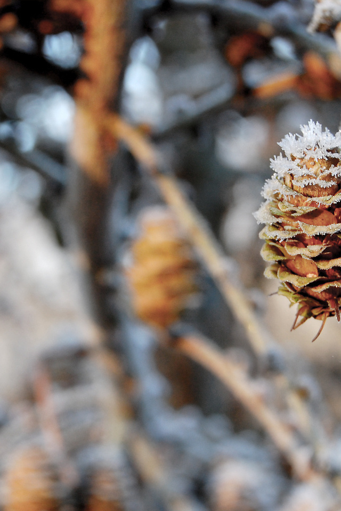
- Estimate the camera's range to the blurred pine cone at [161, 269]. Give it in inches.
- 6.0 in or so.
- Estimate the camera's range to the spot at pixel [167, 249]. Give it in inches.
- 6.1 in or so.
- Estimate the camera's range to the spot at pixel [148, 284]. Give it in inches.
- 5.9 in or so.
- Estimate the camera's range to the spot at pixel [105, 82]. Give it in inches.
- 4.6 in or so.
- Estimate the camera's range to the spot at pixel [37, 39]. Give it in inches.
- 4.7 in or so.
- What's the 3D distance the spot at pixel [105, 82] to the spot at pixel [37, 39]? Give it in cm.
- About 1.7 cm, straight-line.
